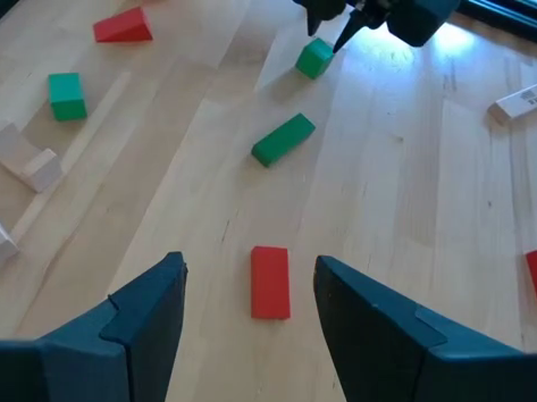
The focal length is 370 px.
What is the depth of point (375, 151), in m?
0.426
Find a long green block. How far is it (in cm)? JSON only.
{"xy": [282, 135], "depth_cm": 39.4}
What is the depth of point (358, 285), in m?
0.083
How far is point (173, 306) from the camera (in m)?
0.086
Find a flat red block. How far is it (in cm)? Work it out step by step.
Position in the image: (269, 282)
Edge pixels: (270, 246), (270, 319)
Size in the image = 319 − 246 = 73 px
Physical size ≈ 6.4 cm
Distance from the camera = focal length × physical size / size in the image = 370 × 6.4 / 73 = 32.4 cm
